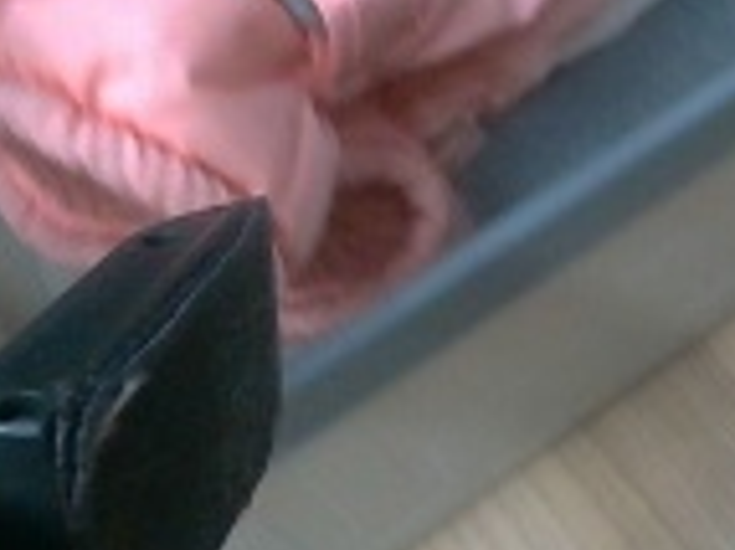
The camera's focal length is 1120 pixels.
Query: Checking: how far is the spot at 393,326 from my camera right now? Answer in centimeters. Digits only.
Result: 15.9
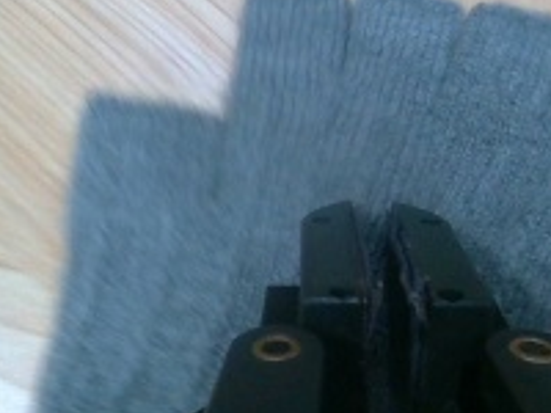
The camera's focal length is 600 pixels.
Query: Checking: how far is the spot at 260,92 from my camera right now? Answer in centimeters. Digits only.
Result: 10.8
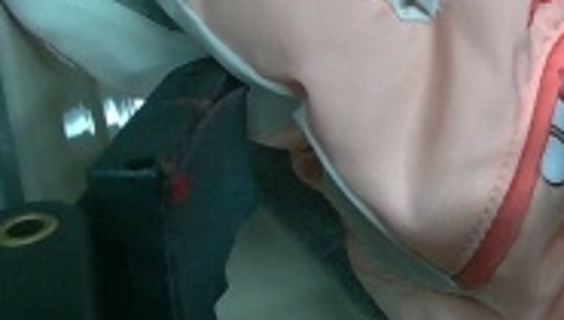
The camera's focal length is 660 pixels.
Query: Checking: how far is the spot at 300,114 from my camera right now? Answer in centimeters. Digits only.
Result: 8.4
